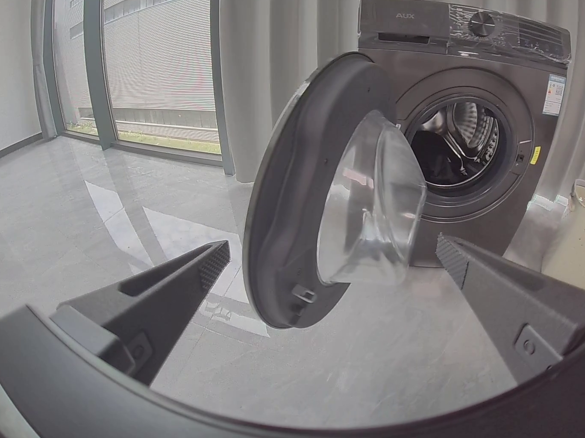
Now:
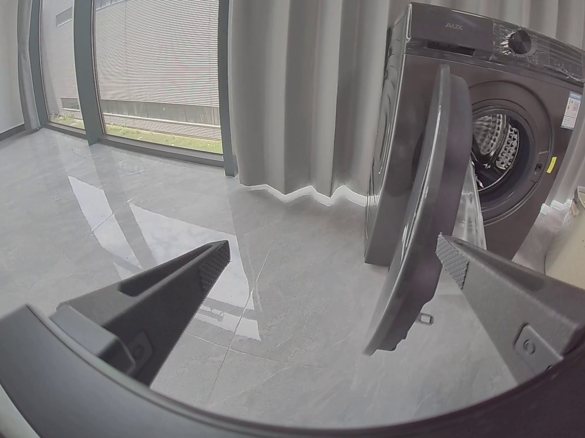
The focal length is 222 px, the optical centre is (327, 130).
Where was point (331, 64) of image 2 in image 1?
[312, 64]
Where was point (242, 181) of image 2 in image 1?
[239, 178]
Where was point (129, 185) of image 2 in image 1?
[137, 184]
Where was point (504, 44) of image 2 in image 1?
[464, 28]
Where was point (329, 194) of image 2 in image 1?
hidden
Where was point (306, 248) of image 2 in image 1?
hidden
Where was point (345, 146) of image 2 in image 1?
hidden
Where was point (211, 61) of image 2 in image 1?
[209, 68]
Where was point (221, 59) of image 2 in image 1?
[215, 66]
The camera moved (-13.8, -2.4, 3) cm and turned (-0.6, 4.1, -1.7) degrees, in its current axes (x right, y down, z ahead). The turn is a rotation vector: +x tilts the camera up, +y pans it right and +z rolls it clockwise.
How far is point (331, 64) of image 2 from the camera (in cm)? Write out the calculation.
In image 1: (312, 64)
Lens distortion: small
Corrected for the turn = (312, 64) rotated by (0.6, -4.1, 1.7) degrees = (298, 60)
Parallax in x = 298 − 331 = -33 px
Pixels from centre = 298 − 327 = -29 px
Depth = (focal length × move right − pixels from centre × move ahead) / parallax = (222 × (-13.8) − (-29) × 3) / (-33) = (-3063.6 − (-87)) / (-33) = -2976.6 / (-33) = 90.2 cm
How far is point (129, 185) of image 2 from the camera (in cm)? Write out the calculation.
In image 1: (137, 184)
Lens distortion: too large to triangulate
Depth by eye ≈ 97.0 cm
